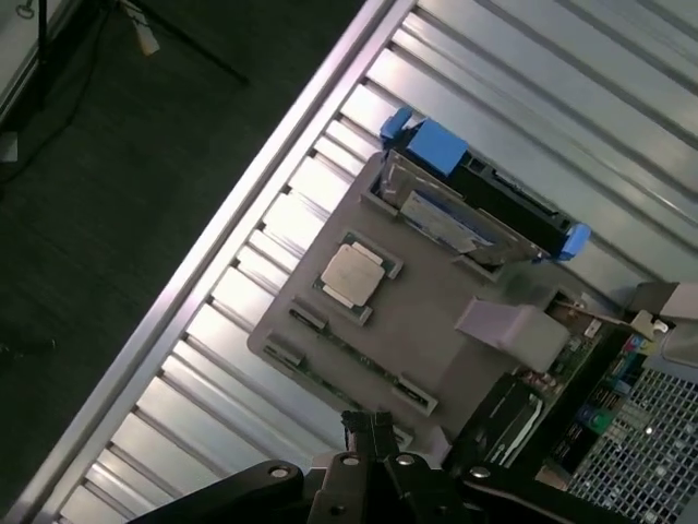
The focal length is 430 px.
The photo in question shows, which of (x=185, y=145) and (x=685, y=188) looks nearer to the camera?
(x=685, y=188)

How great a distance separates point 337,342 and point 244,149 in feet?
3.35

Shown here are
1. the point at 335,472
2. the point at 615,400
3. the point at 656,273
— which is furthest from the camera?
the point at 656,273

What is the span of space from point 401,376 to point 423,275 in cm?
8.6

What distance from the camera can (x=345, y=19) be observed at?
1.27 metres

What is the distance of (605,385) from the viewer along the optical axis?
0.34 meters

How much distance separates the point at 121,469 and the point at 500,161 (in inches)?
17.16

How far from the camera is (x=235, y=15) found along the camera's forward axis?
4.218 ft

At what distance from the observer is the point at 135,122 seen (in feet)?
4.19

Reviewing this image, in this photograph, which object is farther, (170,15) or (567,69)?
(170,15)

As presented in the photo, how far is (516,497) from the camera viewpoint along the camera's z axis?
0.297 ft

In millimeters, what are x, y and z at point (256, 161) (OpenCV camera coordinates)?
(-82, -95, 385)

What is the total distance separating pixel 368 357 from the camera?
36.7cm

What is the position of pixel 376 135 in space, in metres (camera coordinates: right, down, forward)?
(0.026, -0.117, 0.383)

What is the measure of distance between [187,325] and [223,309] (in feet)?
0.12

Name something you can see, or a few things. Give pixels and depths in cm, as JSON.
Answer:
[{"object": "ram", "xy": [361, 358], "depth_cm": 36.2}, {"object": "CPU", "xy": [353, 273], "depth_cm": 35.8}, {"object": "hard drive", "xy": [458, 219], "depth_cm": 26.0}, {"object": "tray", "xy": [435, 318], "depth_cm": 36.8}, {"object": "table", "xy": [219, 359], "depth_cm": 38.3}]

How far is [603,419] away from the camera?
0.32 metres

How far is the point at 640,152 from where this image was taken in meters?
0.38
